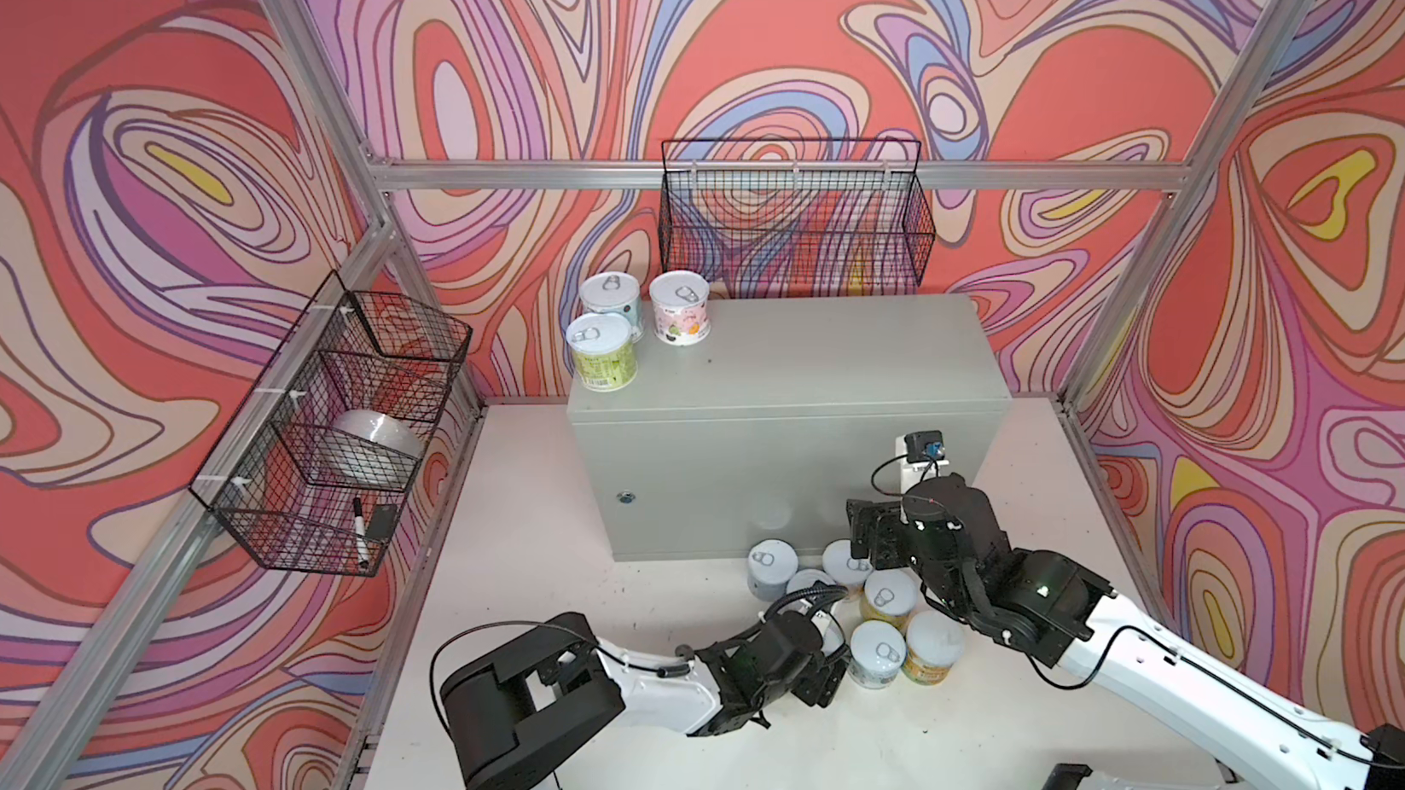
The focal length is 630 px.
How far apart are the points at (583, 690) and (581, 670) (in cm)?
4.1
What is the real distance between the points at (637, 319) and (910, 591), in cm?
54.1
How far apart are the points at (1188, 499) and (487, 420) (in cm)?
121.3
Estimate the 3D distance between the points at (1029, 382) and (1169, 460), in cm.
34.4
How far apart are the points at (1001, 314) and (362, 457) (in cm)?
104.5
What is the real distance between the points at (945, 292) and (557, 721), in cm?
95.7
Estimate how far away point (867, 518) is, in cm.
65.8
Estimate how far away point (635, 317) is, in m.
0.79
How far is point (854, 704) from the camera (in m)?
0.87
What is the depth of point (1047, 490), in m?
1.11
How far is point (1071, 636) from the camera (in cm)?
47.6
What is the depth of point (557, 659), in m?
0.52
